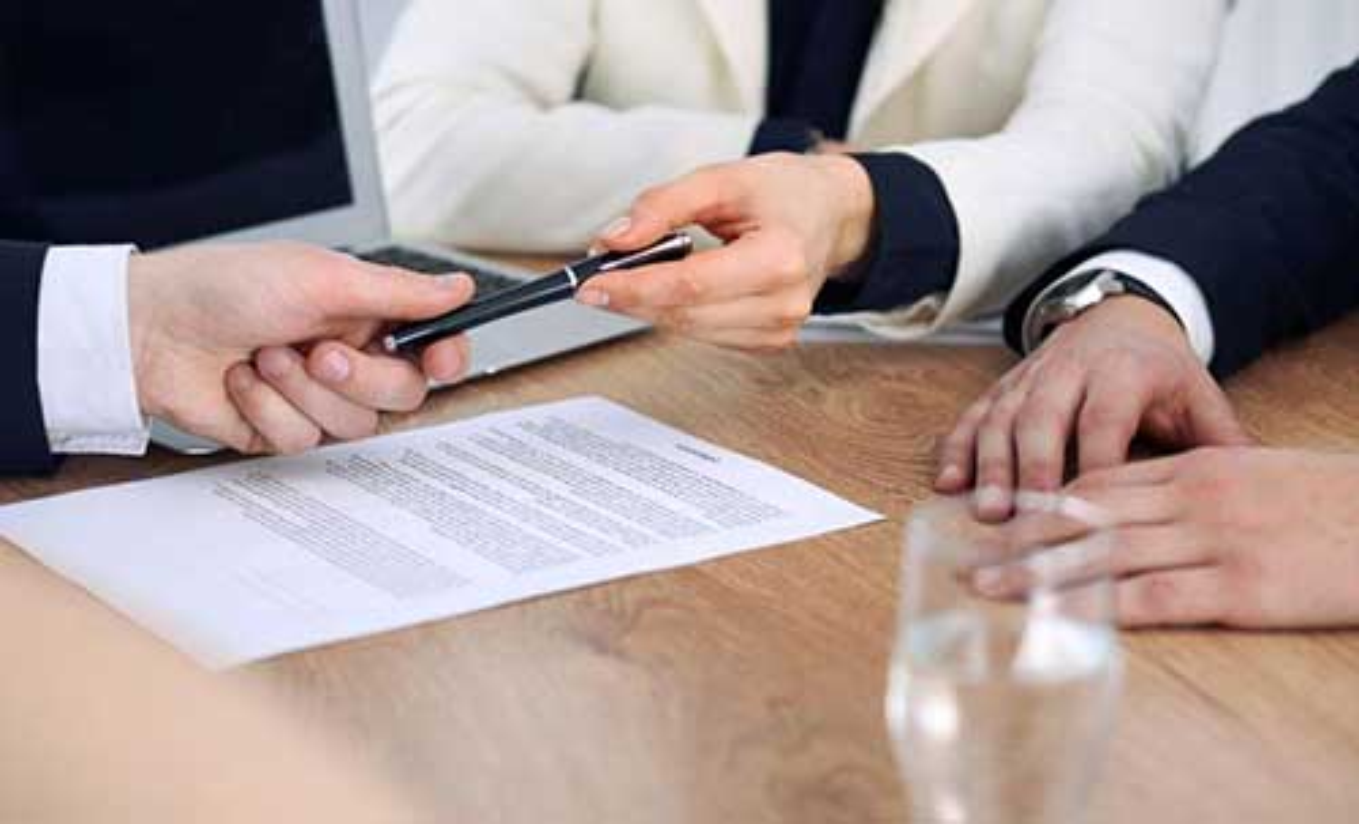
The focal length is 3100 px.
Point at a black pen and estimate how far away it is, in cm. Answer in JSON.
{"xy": [536, 292], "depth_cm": 127.3}
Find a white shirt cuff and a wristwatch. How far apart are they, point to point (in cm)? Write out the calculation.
White shirt cuff: pixel (88, 354), depth ≈ 127.9 cm
Wristwatch: pixel (1083, 300), depth ≈ 138.4 cm
Difference in the image plane ≈ 42.5 cm
Depth difference = 138.4 - 127.9 = 10.5 cm
Total distance = sqrt(difference in the image plane^2 + depth difference^2) = sqrt(42.5^2 + 10.5^2) = 43.8 cm
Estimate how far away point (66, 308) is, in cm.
127.5
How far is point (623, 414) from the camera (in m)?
1.350
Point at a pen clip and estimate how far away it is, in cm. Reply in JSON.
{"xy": [650, 254], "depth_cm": 130.4}
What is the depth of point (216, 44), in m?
1.488
